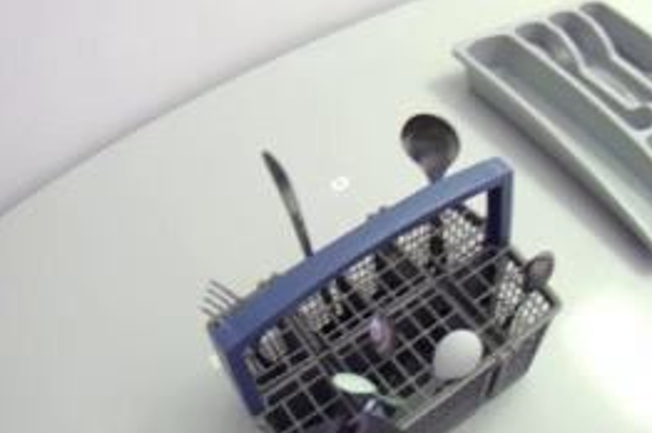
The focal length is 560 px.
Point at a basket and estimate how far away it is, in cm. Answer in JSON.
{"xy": [421, 267], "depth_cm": 40.9}
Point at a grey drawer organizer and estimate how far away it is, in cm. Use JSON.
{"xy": [586, 80], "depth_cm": 66.4}
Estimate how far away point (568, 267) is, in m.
0.541
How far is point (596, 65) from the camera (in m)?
0.701
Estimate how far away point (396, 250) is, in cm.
42.3
